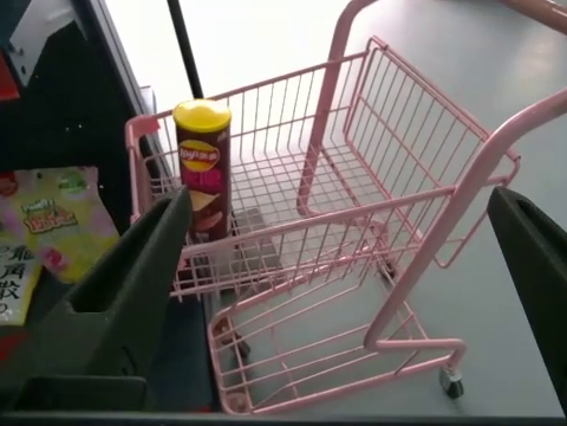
Note to self: check how much farther the surface at 339,383 is from the camera than the surface at 21,264.
296 millimetres
What distance is the can at 203,166 from the camera at?
506 millimetres
Along the viewing direction, how far away is the surface at 18,217?
612 millimetres
What's the camera's distance to the surface at 207,354?
984 millimetres
